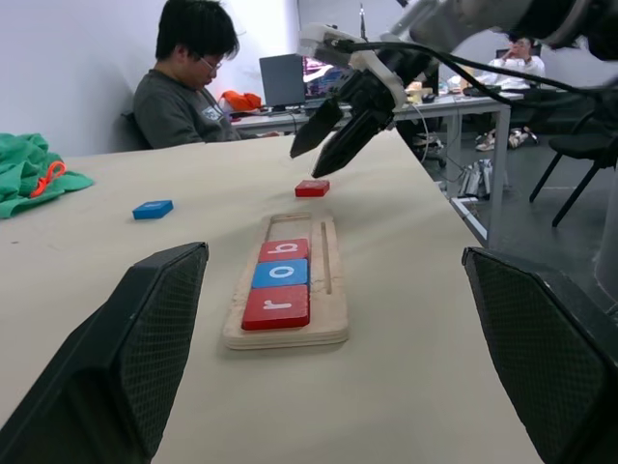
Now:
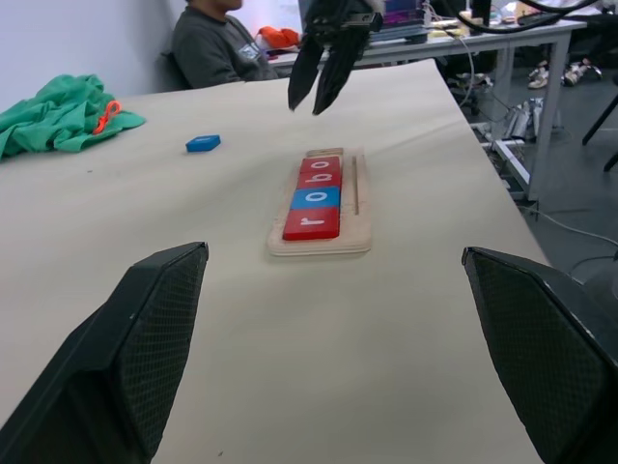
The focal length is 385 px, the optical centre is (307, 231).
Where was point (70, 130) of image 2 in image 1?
[1, 193]
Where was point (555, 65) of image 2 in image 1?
[500, 132]
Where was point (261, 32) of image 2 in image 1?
[224, 96]
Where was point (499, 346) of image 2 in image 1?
on the gripper
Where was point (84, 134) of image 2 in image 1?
[18, 198]
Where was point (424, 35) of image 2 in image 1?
hidden
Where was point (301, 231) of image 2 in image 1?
[264, 318]
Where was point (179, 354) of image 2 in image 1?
on the gripper
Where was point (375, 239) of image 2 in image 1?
[353, 324]
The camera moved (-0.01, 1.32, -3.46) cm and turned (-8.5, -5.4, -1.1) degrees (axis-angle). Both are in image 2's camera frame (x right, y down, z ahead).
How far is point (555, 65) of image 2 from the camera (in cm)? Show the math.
In image 1: (500, 132)
Lens distortion: small
Without the rotation = (500, 132) rotated by (8.5, 5.4, 1.1) degrees = (562, 65)
Disparity in x = 562 − 555 = 7 px, too small to triangulate
Depth ≈ 121.2 cm
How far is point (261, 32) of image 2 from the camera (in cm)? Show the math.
In image 1: (224, 96)
Lens distortion: small
Without the rotation = (224, 96) rotated by (8.5, 5.4, 1.1) degrees = (260, 29)
Disparity in y = 29 − 32 = -3 px, too small to triangulate
Depth ≈ 137.1 cm
